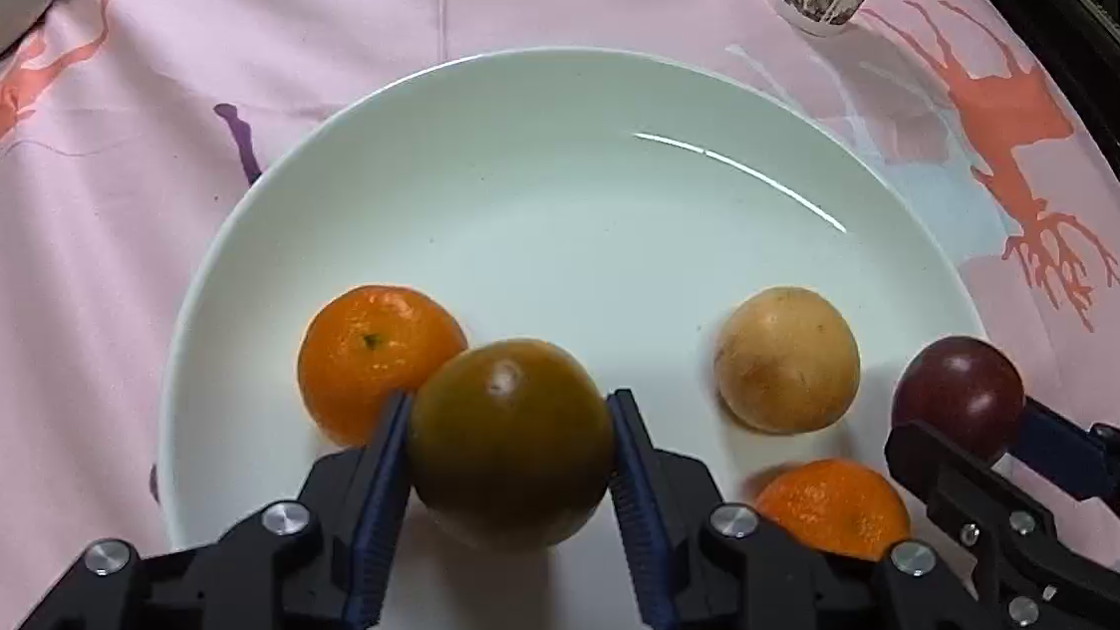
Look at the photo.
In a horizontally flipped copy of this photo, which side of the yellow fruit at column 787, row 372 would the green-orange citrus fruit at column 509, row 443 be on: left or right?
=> right
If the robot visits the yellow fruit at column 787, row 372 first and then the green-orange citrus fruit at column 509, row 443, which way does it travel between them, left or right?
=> left
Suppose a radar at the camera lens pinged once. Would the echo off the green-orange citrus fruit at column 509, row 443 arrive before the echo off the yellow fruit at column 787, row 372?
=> yes
